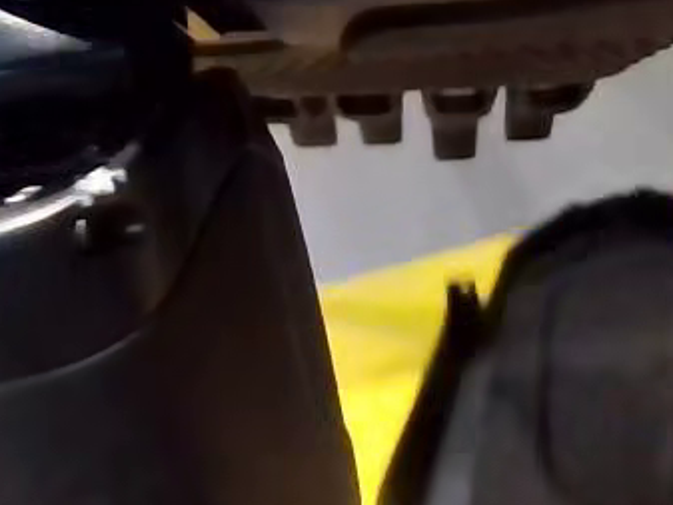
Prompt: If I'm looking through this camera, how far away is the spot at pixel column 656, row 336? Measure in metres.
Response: 0.209 m.

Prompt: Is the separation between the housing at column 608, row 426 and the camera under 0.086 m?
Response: No.

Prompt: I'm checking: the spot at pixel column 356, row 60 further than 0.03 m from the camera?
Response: Yes.

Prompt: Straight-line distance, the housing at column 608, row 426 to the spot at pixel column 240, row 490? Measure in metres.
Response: 0.170 m.

